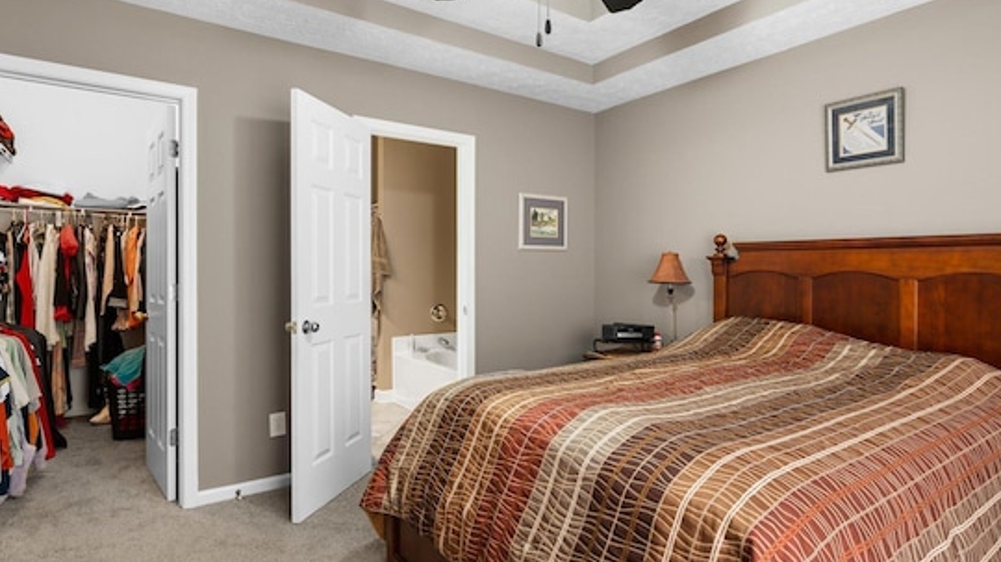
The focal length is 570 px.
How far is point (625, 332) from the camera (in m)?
3.668
